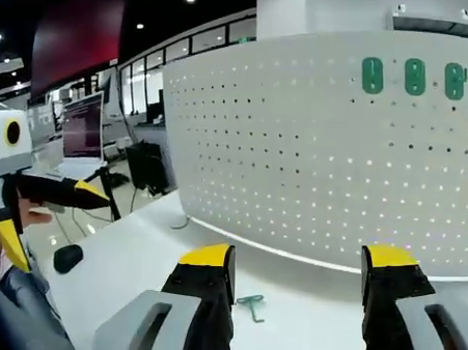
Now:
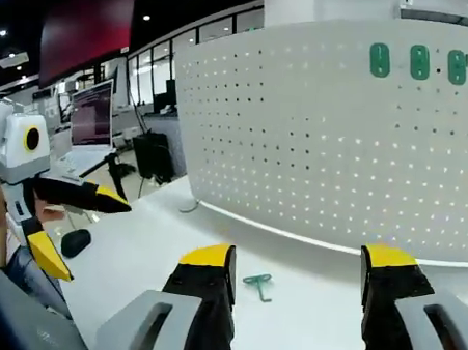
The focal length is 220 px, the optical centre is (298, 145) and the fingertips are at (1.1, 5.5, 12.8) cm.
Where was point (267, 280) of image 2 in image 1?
[259, 301]
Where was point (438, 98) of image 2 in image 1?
[434, 115]
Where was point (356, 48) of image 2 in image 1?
[348, 62]
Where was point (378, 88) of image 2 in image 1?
[370, 105]
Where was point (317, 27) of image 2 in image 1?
[309, 40]
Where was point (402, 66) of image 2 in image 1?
[396, 81]
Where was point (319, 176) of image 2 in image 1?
[310, 196]
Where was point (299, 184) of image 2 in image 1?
[290, 204]
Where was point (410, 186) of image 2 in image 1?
[405, 205]
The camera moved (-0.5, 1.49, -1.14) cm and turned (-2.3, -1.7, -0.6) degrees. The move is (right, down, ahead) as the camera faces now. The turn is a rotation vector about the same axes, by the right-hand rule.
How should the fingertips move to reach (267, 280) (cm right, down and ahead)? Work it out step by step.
Same point in image 1: (259, 301)
Lens distortion: too large to triangulate
Estimated depth: about 29.1 cm
Right of the camera: about -4.8 cm
Down from the camera: about 21.0 cm
From the fingertips = (right, down, depth) - fingertips = (-4.8, 21.0, 29.1) - (1.1, 5.5, 12.8) = (-5.9, 15.5, 16.3) cm
Between the fingers? no
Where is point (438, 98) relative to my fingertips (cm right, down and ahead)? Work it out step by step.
Same point in image 1: (434, 115)
Lens distortion: too large to triangulate
Estimated depth: about 23.0 cm
Right of the camera: about 17.6 cm
Down from the camera: about -5.9 cm
From the fingertips = (right, down, depth) - fingertips = (17.6, -5.9, 23.0) - (1.1, 5.5, 12.8) = (16.5, -11.4, 10.2) cm
Between the fingers? no
